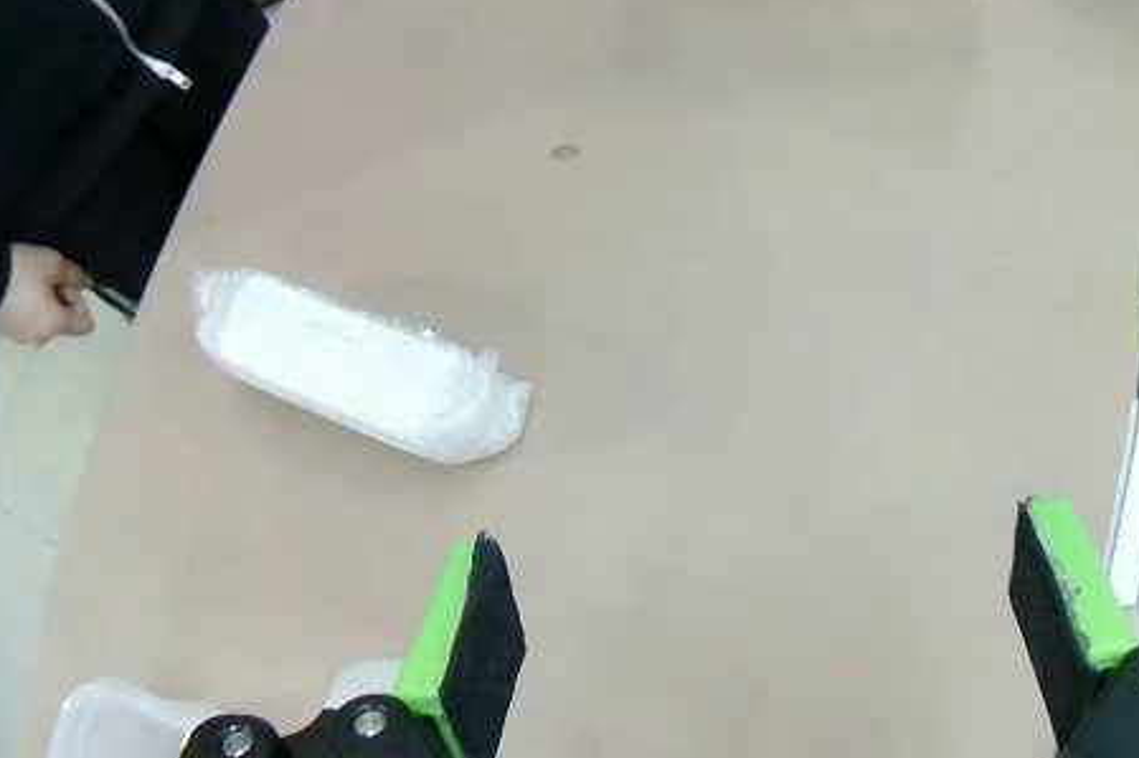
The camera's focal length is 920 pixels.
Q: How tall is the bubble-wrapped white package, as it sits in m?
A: 0.078 meters
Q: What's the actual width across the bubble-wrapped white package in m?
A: 0.055 meters
